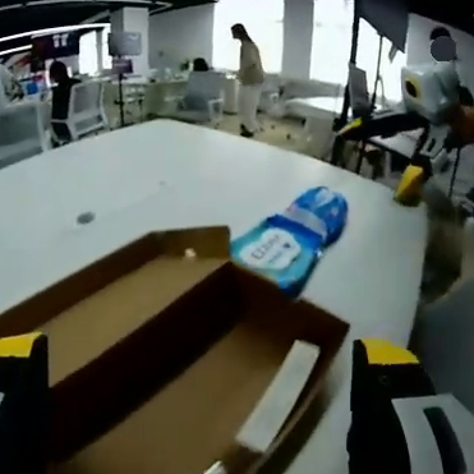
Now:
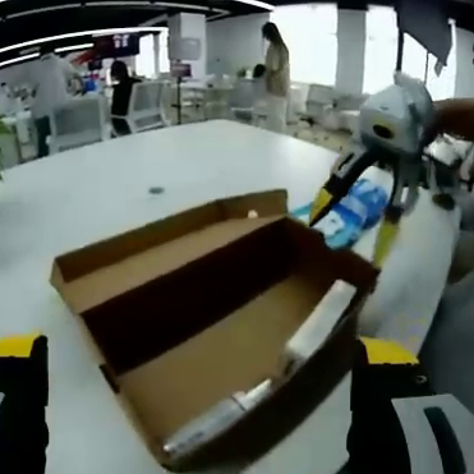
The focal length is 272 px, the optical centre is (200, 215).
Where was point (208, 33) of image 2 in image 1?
[151, 27]
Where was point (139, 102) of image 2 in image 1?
[79, 104]
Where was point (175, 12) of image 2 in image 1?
[118, 7]
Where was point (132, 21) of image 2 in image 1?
[73, 18]
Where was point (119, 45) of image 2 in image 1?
[58, 45]
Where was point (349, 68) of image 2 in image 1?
[295, 55]
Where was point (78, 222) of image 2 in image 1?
[6, 266]
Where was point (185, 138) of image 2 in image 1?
[124, 146]
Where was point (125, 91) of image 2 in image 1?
[64, 93]
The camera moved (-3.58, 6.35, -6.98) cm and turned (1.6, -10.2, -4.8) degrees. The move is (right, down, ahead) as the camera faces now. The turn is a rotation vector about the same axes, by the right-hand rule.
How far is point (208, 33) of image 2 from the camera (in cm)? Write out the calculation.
In image 1: (151, 27)
Lens distortion: too large to triangulate
Depth ≈ 544.7 cm
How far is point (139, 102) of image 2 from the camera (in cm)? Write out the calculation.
In image 1: (79, 104)
Lens distortion: too large to triangulate
Depth ≈ 243.5 cm
